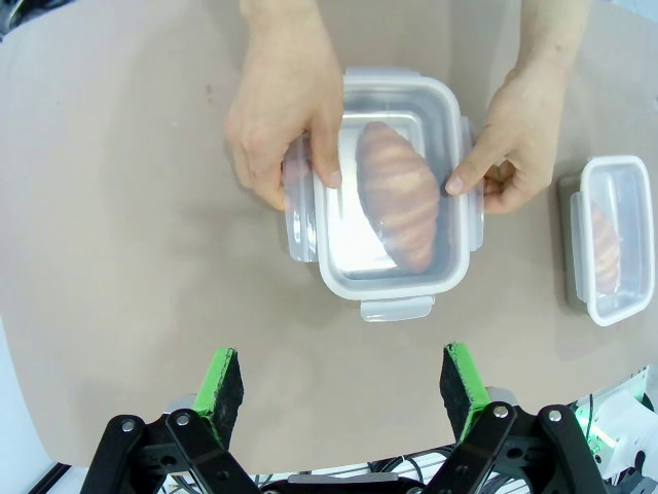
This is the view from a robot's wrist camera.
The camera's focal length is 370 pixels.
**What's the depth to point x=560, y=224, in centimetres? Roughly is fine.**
Depth: 39 cm.

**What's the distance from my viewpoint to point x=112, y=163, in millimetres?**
Estimated at 339 mm.

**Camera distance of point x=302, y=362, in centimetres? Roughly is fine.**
37 cm.

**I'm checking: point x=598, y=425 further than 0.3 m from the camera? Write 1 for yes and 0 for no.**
1

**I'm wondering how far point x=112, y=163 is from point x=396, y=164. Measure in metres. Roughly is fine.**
Looks like 0.29 m.

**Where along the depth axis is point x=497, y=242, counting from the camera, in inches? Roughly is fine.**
It's 15 in away.

